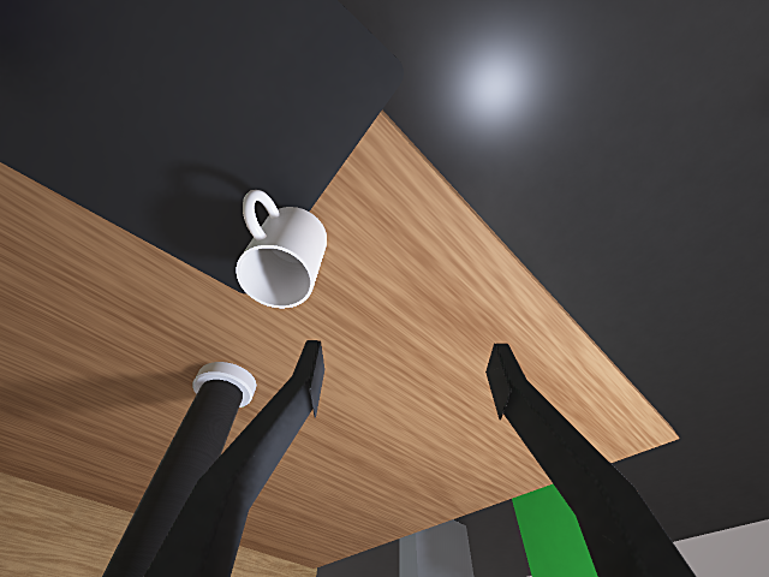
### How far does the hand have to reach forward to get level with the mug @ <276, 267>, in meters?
Approximately 0.222 meters

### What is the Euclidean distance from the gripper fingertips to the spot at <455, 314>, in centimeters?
Approximately 32.2 centimeters

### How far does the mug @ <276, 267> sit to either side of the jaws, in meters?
Left 0.133 meters

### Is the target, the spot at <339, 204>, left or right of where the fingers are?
Left

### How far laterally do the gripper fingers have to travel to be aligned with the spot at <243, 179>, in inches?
Left 6.2 inches

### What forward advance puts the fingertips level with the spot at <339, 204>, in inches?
Approximately 9.8 inches

